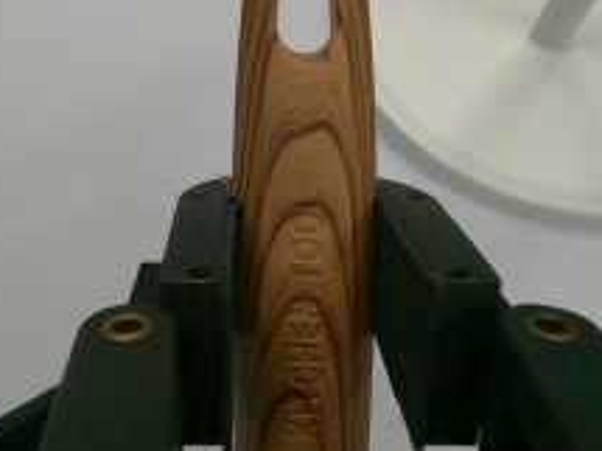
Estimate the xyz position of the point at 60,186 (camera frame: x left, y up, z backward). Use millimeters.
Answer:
(101, 16, -245)

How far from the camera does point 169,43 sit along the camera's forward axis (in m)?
0.29

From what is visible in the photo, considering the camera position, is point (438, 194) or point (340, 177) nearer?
point (340, 177)

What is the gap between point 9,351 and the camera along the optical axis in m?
0.21

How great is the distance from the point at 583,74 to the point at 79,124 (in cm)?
24.2

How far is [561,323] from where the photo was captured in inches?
3.00

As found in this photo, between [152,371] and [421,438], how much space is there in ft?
0.13

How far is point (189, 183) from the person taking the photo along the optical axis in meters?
0.25

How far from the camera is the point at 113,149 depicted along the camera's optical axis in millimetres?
257

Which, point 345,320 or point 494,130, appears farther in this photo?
point 494,130

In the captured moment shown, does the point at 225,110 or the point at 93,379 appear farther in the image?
the point at 225,110

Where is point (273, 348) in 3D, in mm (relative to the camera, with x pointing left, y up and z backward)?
(5, -19, -94)

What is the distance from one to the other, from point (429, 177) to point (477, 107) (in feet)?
0.16

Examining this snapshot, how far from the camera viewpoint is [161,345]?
0.07 m

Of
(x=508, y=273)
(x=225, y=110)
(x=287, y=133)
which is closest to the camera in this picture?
(x=287, y=133)

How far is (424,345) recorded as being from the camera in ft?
0.27

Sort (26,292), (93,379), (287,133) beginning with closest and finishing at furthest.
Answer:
(93,379)
(287,133)
(26,292)

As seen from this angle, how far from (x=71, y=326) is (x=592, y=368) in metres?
0.19

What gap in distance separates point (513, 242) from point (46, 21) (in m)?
0.24

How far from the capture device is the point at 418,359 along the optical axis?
0.08m

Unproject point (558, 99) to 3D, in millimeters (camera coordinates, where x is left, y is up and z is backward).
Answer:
(-121, 60, -298)

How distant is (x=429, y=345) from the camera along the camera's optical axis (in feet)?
0.26
